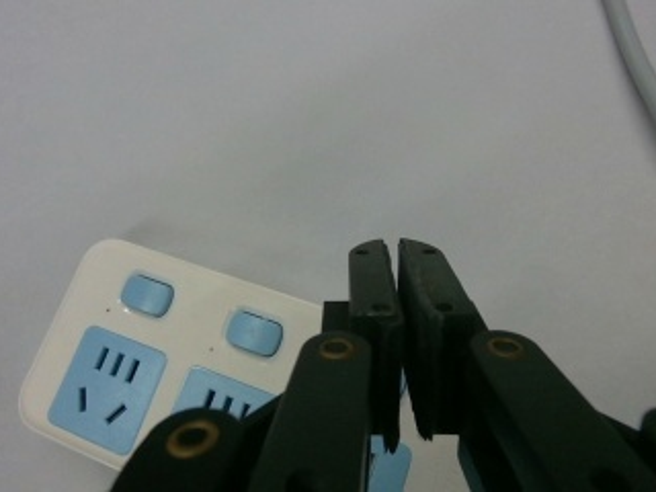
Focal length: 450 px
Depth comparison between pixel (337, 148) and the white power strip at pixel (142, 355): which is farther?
pixel (337, 148)
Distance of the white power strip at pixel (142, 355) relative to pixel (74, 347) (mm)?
27
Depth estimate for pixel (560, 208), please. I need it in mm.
170
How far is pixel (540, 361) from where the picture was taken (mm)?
65
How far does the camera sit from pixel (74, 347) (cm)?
16.1
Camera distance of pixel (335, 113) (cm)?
20.2
